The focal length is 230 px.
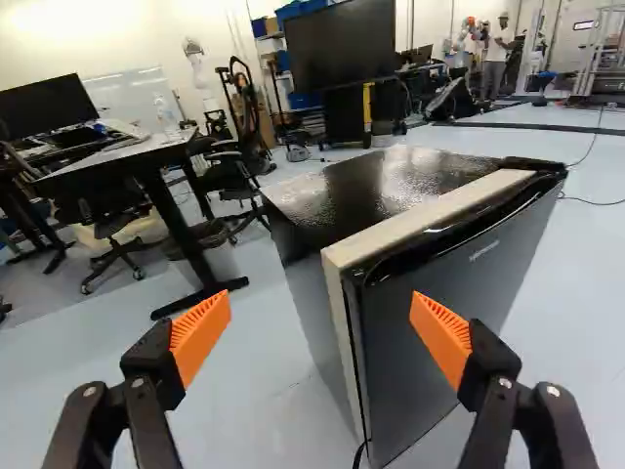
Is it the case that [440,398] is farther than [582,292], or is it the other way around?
[582,292]

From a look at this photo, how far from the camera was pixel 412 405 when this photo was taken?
1.789 feet

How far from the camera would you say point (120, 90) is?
3.198 metres

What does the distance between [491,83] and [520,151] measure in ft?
12.294

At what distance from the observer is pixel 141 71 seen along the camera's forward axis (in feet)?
10.649

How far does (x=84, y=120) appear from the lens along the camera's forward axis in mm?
1482

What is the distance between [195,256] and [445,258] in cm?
121.7

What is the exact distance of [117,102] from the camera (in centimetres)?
322.4

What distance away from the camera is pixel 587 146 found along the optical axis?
8.668ft

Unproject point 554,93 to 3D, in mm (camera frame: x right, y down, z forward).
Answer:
(5328, -3481, 5149)

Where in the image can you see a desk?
(108, 161)

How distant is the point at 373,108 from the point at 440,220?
4.764 m

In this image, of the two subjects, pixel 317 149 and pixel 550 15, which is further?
pixel 550 15

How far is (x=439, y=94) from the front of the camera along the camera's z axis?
4.652 meters

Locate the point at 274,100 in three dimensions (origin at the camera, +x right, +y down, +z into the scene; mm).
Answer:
(-891, -2705, 4344)

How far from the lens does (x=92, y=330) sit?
4.422ft

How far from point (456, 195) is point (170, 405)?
0.437 m

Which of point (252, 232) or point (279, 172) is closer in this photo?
point (252, 232)
